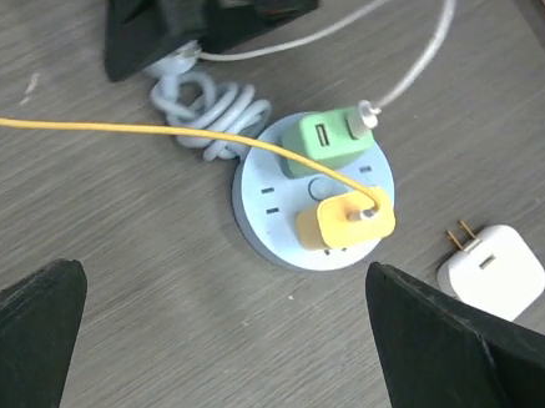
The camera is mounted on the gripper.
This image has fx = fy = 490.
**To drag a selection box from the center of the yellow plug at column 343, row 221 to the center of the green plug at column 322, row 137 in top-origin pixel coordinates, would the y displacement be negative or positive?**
negative

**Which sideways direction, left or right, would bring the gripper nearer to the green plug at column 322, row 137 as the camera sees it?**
right

